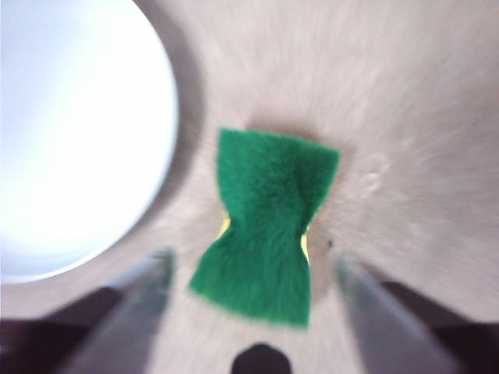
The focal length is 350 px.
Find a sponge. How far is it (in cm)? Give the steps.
Location: (276, 177)
Edge pixels: (246, 315), (281, 135)
Size in pixels = sqrt((281 - 246)**2 + (315 - 135)**2) = 183 px
Physical size ~ 9.6 cm
Distance = focal length * physical size / size in pixels = 350 * 9.6 / 183 = 18.4 cm
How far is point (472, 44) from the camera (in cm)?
21.1
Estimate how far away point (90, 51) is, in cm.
23.3
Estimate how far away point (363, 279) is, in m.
0.106
